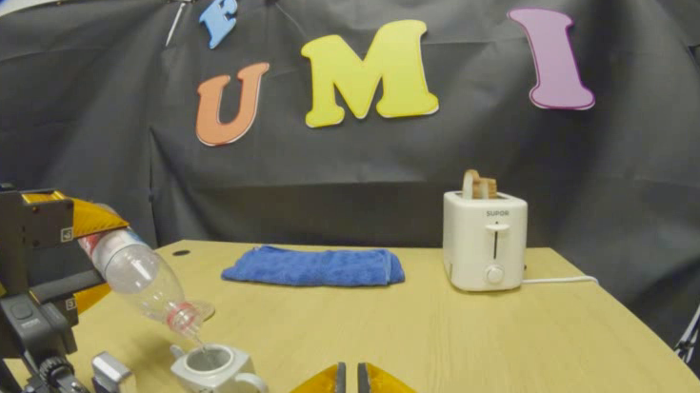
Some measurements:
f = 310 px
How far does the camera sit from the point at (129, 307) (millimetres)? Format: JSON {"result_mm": 398}
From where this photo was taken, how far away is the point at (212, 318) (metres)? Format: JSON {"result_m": 0.384}
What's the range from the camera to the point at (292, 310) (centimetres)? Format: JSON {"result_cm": 41.5}
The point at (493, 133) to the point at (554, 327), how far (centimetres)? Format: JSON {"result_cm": 46.4}
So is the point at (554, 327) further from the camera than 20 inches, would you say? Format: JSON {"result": false}
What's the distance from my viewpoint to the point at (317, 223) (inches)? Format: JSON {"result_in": 31.7}
